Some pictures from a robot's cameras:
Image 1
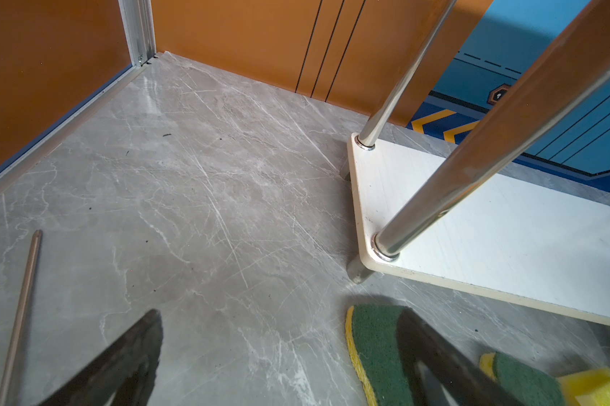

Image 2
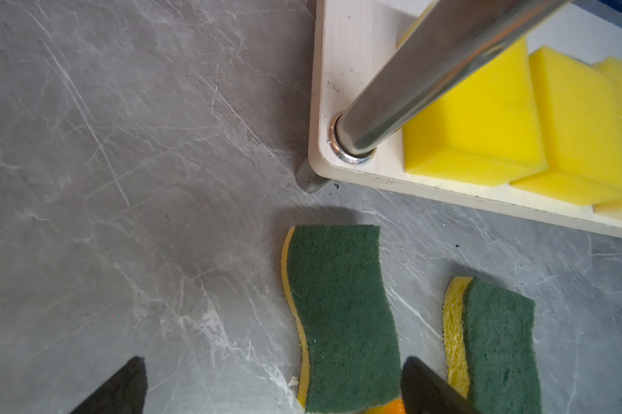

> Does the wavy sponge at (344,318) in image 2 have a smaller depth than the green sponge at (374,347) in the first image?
Yes
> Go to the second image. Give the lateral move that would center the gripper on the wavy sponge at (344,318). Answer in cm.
4.7 cm to the right
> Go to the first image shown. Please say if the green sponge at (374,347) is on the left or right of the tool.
Right
